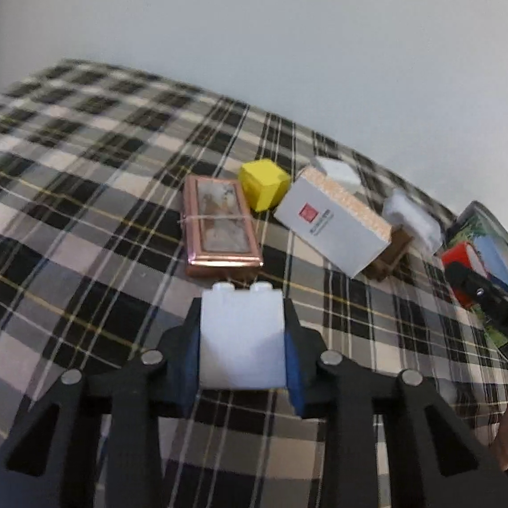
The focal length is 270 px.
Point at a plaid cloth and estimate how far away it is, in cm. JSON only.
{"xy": [38, 248], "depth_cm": 12.6}
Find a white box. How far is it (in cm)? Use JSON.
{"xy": [342, 228], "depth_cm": 17.7}
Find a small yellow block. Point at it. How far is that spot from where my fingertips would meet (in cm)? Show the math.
Where the fingertips would meet: pixel (241, 310), depth ≈ 13.1 cm
Small yellow block: pixel (265, 182), depth ≈ 19.1 cm
Forward = object depth - fingertip depth = 19.1 - 13.1 = 6.0 cm
Right of the fingertips ≈ 1.8 cm
Down from the fingertips ≈ -7.5 cm
Total distance = sqrt(forward^2 + right^2 + down^2) = sqrt(6.0^2 + 1.8^2 + (-7.5)^2) = 9.8 cm
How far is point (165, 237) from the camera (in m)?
0.164
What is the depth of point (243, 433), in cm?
10.2
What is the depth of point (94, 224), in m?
0.151
